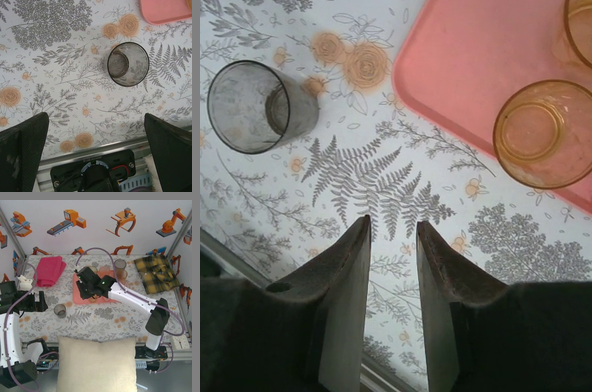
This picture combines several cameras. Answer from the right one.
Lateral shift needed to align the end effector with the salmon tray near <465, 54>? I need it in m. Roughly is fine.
right by 0.06 metres
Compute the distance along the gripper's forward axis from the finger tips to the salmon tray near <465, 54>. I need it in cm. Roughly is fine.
20 centimetres
